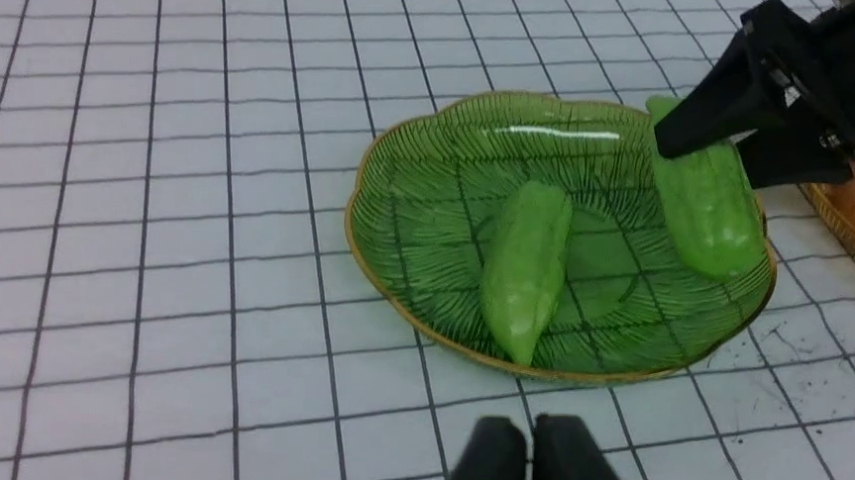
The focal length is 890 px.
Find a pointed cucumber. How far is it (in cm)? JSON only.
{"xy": [524, 260], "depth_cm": 47.1}
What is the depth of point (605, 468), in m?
0.097
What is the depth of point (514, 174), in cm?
59.0
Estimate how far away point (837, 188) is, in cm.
56.9
